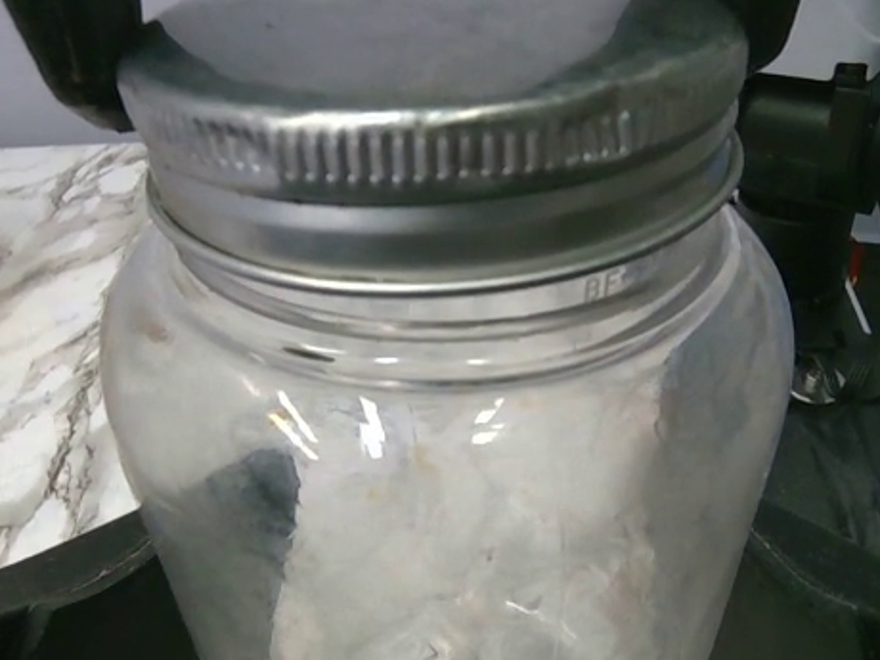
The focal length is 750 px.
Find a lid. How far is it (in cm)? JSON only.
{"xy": [484, 119], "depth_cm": 4.6}
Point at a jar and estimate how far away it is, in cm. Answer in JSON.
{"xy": [450, 331], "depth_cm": 5.1}
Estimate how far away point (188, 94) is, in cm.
5.1
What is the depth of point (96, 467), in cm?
38.8
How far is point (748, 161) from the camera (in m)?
0.362
